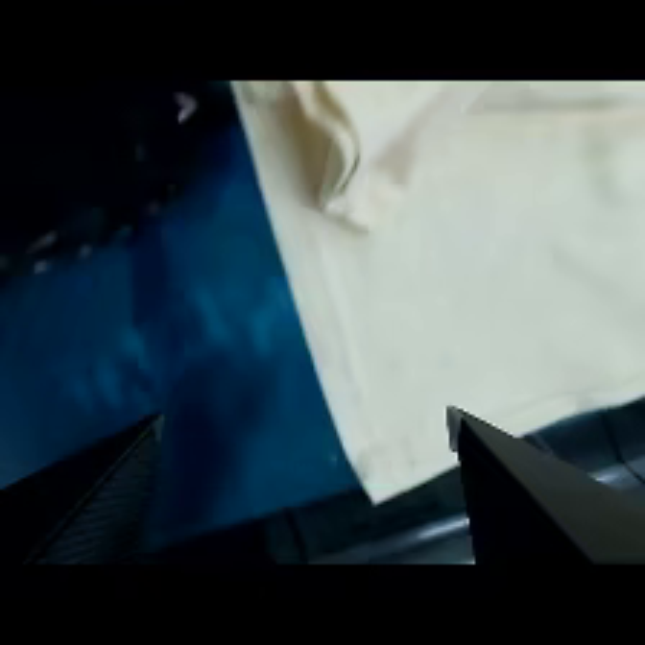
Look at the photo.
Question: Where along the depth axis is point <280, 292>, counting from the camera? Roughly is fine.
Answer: 27 cm, roughly.

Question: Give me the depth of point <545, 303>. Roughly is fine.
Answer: Approximately 30 cm.

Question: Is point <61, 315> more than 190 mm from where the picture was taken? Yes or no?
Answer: Yes.

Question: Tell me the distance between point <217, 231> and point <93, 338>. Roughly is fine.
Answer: Best guess: 6 cm.

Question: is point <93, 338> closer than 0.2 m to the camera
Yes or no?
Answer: No.

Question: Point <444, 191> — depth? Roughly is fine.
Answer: About 26 cm.

